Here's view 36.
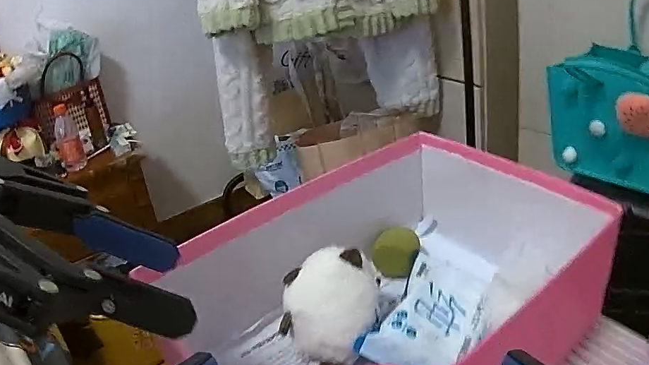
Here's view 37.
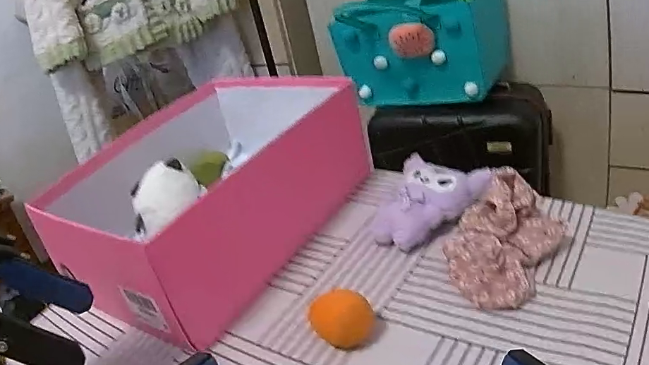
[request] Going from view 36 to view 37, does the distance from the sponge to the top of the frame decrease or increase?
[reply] Increase.
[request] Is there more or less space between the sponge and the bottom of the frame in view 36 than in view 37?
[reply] More.
